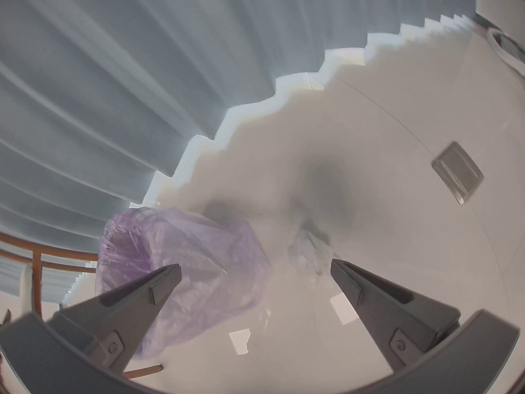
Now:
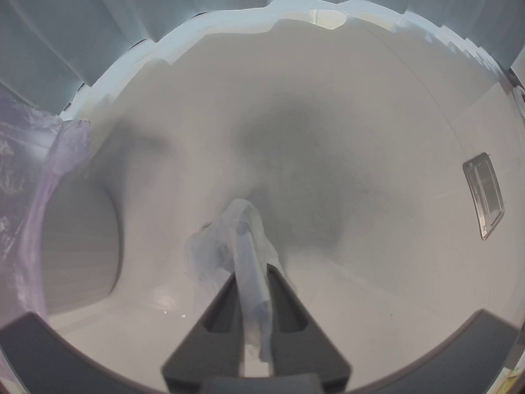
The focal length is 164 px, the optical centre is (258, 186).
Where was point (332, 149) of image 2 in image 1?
[341, 189]
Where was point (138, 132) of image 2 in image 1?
[233, 203]
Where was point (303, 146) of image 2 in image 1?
[327, 192]
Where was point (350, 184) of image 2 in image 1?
[354, 204]
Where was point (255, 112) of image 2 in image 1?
[299, 180]
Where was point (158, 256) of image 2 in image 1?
[271, 264]
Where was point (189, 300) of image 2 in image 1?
[293, 280]
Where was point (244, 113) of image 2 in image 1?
[294, 182]
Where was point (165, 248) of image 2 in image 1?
[274, 259]
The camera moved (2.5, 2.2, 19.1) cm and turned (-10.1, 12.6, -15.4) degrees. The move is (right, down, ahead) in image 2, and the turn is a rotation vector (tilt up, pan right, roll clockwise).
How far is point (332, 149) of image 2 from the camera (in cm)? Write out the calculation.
In image 1: (341, 189)
Lens distortion: too large to triangulate
Depth by eye: about 15.8 cm
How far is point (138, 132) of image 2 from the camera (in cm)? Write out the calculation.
In image 1: (233, 203)
Lens distortion: too large to triangulate
Depth by eye: about 20.2 cm
